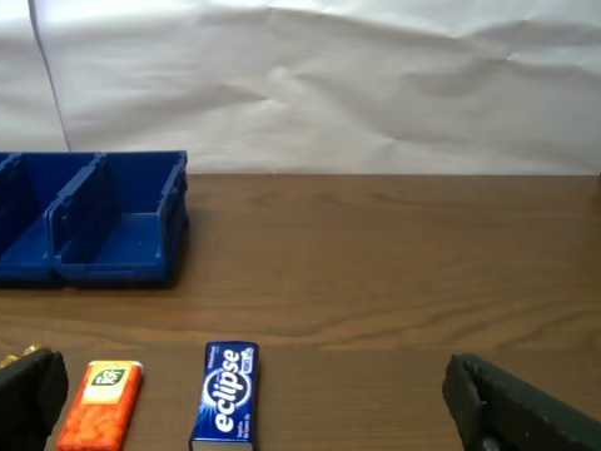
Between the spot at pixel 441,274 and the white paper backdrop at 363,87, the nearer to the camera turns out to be the spot at pixel 441,274.
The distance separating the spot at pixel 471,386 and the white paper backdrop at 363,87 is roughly 52.9 centimetres.
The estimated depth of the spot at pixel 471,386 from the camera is 9.2 centimetres.
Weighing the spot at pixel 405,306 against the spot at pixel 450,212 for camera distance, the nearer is the spot at pixel 405,306.
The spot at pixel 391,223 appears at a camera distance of 50.8 centimetres.
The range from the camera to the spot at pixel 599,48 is 56.7 centimetres.
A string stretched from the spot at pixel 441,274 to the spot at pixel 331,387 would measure 18.5 centimetres.
